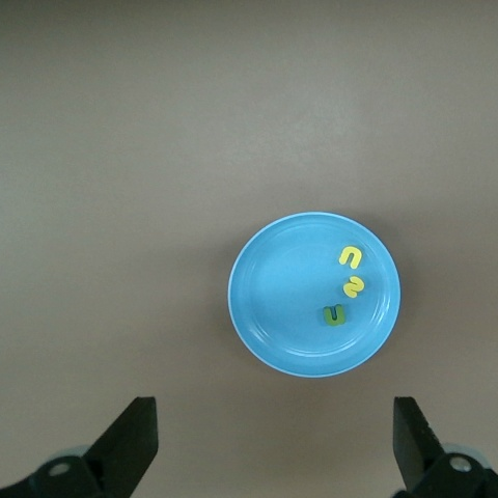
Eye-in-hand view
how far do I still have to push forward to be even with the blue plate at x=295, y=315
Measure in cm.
31.7
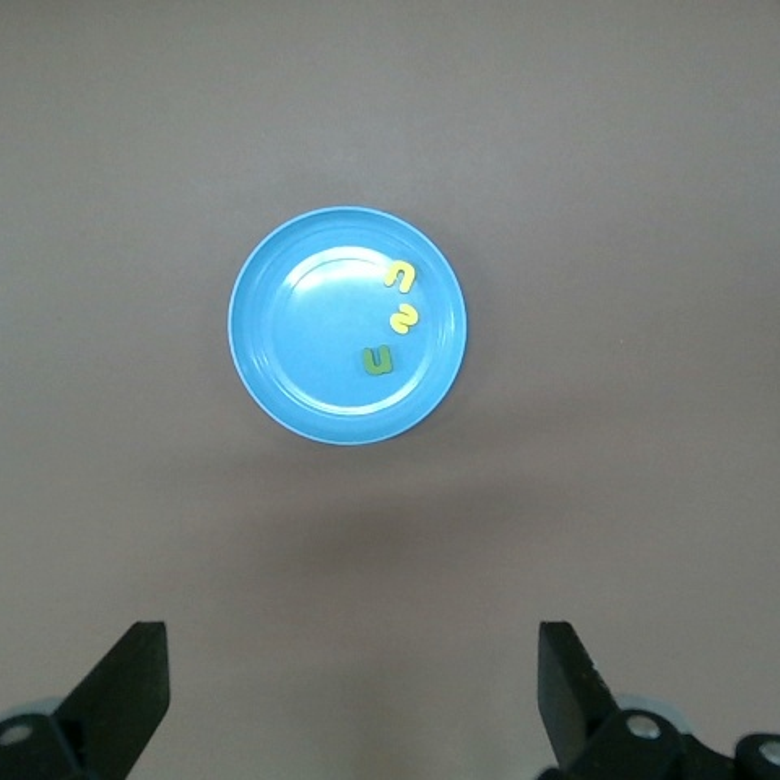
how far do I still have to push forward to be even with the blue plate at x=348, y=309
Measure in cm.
38.5
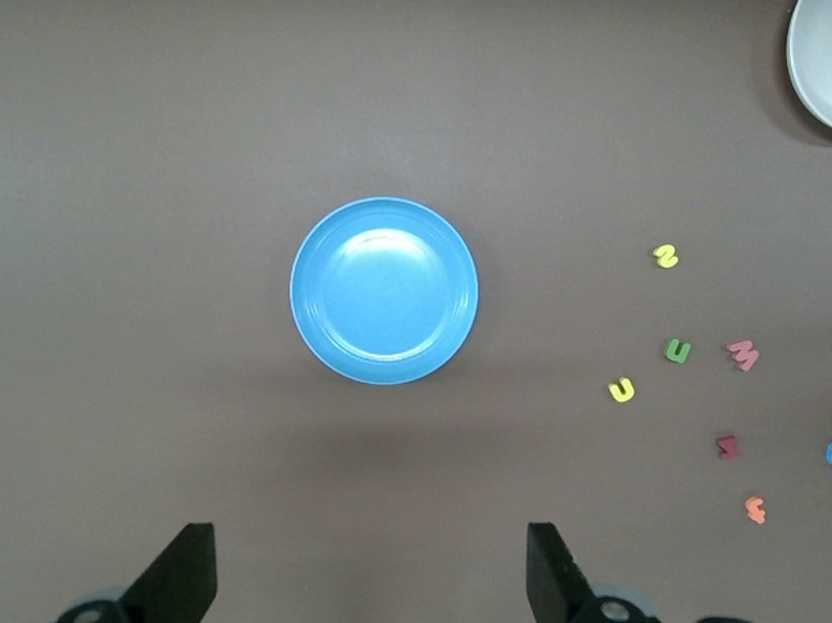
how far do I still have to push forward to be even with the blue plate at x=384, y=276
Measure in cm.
41.8
